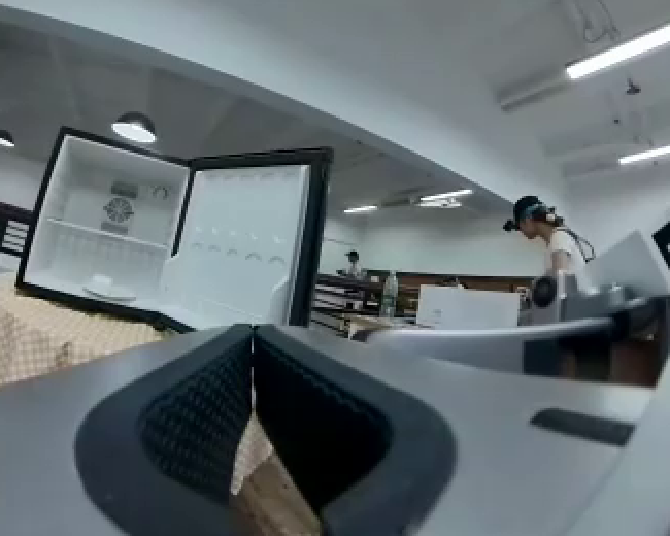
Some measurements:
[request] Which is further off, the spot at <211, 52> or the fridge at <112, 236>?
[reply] spot at <211, 52>
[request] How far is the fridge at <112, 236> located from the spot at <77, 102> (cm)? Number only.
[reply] 349.1
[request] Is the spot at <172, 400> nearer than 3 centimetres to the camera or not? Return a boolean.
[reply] False
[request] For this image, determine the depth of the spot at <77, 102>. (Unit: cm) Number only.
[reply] 255.4
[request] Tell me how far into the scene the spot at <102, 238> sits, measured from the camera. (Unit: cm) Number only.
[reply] 81.9
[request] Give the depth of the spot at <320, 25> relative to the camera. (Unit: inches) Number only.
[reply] 83.3
